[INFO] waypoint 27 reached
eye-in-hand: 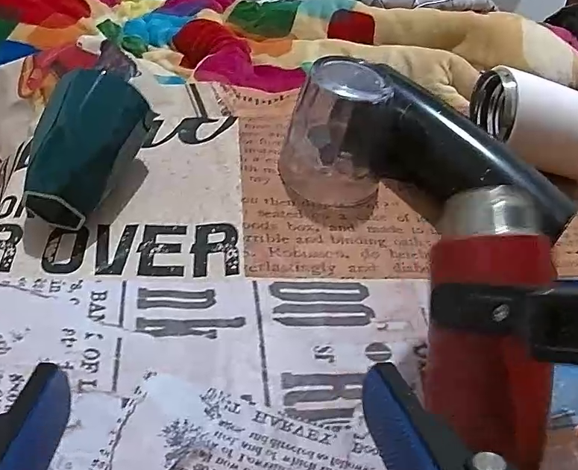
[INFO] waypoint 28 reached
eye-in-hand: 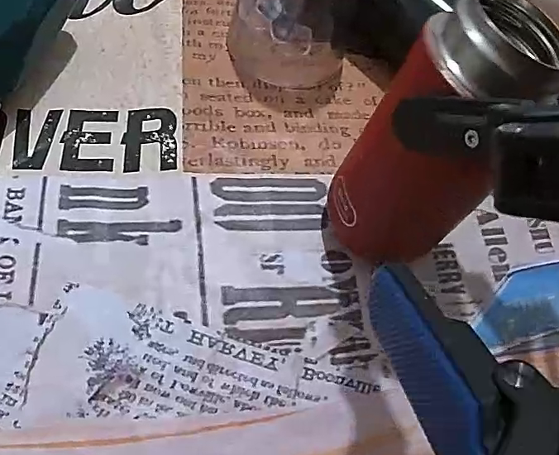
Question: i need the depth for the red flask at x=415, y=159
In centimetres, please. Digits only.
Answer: 17.6

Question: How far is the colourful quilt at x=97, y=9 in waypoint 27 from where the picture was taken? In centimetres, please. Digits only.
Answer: 66.0

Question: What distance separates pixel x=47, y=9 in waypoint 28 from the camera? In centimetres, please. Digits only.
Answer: 23.0

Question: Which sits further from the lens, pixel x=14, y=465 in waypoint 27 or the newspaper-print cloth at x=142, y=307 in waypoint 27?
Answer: newspaper-print cloth at x=142, y=307 in waypoint 27

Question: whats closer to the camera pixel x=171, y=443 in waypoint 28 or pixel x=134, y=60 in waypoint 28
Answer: pixel x=171, y=443 in waypoint 28

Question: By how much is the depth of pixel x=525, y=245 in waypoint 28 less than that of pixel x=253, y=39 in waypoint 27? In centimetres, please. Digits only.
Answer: 47.7

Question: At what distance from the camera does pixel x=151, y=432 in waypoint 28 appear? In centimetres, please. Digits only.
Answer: 18.8

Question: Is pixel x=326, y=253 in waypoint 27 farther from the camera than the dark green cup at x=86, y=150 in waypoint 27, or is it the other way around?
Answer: pixel x=326, y=253 in waypoint 27

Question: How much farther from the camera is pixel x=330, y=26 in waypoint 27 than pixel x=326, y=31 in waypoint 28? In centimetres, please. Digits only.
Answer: 49.4

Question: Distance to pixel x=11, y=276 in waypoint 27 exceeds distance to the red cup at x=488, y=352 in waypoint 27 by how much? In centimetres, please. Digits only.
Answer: 8.3

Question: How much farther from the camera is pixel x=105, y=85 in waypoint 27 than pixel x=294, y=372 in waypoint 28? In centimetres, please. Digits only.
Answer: 4.8

